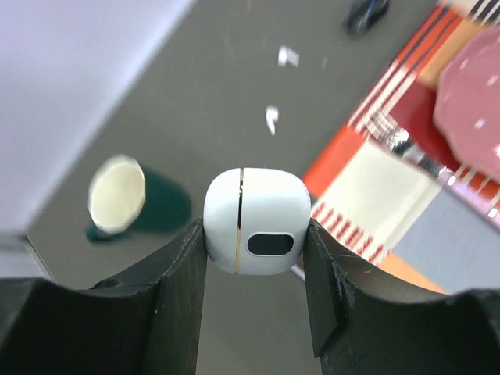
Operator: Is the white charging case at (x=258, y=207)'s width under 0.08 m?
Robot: Yes.
